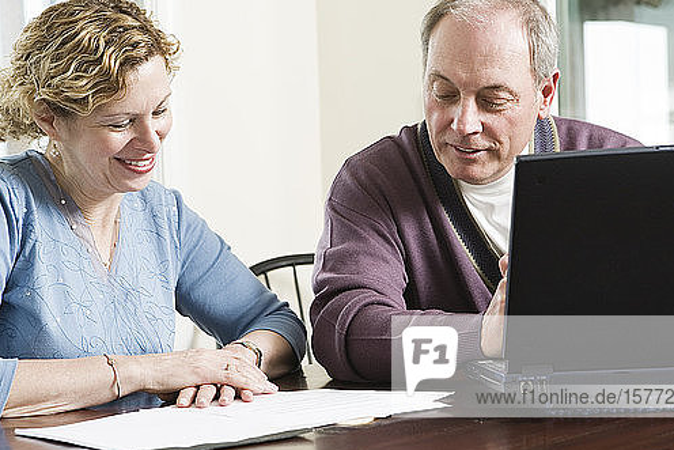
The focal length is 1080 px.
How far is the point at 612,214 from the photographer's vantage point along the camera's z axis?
1.15 meters

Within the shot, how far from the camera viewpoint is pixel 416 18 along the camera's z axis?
126 inches

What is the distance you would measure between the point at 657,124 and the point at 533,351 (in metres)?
1.82

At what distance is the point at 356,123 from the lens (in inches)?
131

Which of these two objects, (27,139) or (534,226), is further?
(27,139)

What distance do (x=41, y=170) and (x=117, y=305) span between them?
25cm

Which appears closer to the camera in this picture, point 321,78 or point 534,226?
point 534,226

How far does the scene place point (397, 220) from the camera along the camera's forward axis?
176 cm

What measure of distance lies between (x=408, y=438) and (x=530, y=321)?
7.3 inches

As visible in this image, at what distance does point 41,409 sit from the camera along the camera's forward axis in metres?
1.41

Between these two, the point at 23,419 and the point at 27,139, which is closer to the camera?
the point at 23,419

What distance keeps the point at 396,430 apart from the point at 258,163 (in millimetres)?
2095

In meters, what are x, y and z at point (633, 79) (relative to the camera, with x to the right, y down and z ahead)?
(0.79, -0.39, 2.89)

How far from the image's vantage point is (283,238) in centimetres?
329

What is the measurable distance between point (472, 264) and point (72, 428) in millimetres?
744

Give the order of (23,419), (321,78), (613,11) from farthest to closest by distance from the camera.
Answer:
(321,78) → (613,11) → (23,419)

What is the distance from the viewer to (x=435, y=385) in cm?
145

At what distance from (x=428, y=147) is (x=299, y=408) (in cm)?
65

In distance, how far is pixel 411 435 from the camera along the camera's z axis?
116cm

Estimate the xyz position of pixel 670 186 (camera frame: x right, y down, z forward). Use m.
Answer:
(0.35, -0.04, 1.15)

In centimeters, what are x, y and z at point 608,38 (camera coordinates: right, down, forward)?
(73, -50, 292)

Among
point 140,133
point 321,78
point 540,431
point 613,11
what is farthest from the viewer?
point 321,78

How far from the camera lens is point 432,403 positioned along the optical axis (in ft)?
4.35
